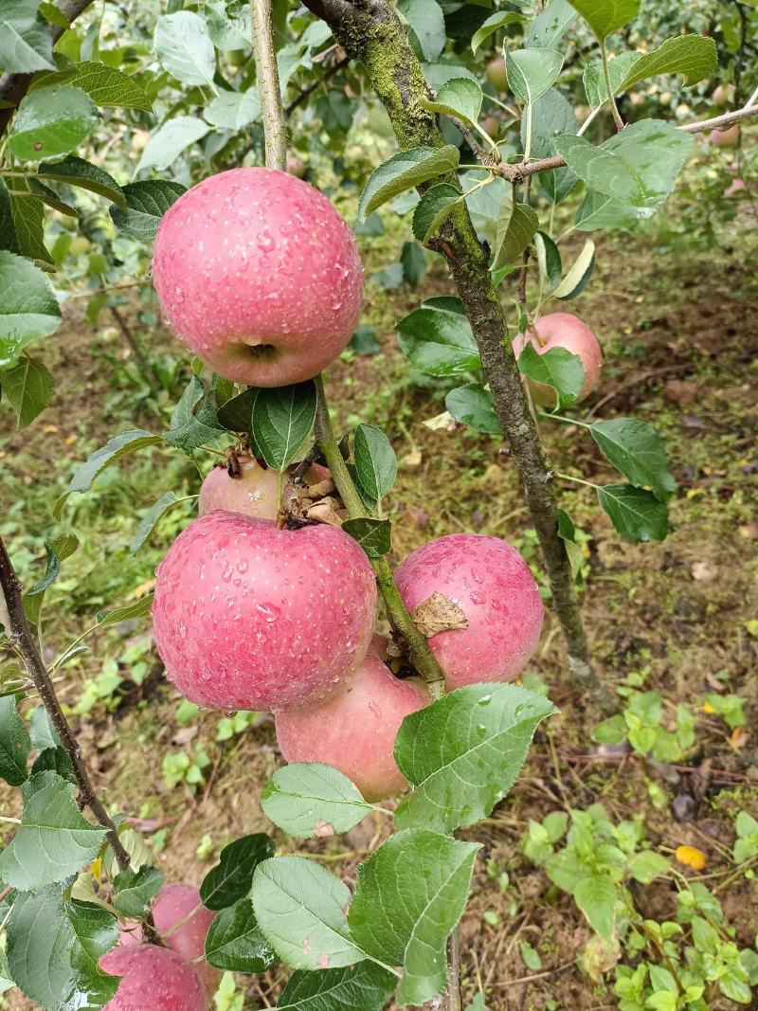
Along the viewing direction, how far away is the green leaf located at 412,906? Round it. About 12 in from the camera.
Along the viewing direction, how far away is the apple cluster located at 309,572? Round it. About 15 in from the camera.
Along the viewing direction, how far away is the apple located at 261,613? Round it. About 14 in from the camera.
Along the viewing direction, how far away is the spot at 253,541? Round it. About 15 in from the camera.
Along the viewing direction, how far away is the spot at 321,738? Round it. About 16 in from the camera.
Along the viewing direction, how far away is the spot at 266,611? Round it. About 14 in from the camera.
